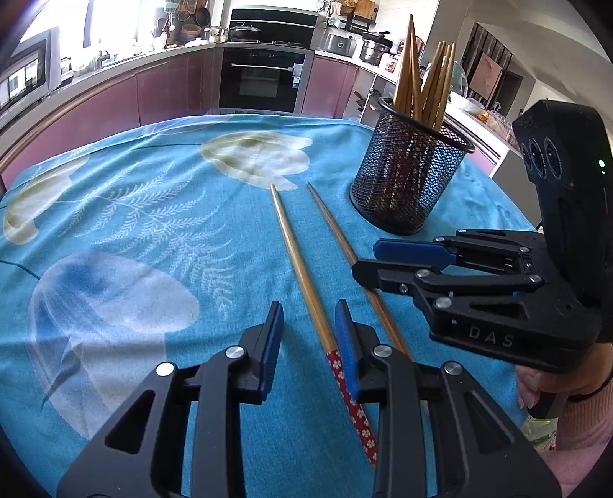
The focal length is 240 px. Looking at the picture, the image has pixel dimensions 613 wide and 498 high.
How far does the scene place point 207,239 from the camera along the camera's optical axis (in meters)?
0.153

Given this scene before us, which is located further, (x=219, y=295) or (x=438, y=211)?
(x=438, y=211)

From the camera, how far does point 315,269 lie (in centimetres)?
15.7

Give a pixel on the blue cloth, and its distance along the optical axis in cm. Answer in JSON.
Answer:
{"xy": [153, 229], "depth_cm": 14.7}

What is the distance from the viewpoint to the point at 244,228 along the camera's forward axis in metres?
0.167

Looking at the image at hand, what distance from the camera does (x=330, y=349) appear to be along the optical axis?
121 millimetres

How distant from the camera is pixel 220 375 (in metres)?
0.065

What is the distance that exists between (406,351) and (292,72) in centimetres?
233.1

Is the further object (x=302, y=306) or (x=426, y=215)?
(x=426, y=215)

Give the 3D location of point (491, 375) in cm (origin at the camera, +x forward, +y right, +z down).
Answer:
(12.1, 14.2, 9.9)

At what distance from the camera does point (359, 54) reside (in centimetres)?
161.0

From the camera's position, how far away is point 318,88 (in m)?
1.891

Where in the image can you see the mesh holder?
(405,179)

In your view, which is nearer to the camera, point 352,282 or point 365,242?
point 352,282

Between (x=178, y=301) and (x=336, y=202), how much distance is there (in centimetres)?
15.2

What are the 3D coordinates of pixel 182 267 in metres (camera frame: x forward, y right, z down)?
(0.135, -0.081, 0.013)

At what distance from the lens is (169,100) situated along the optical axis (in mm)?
981

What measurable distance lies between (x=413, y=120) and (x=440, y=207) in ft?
0.503

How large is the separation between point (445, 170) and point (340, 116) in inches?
87.48
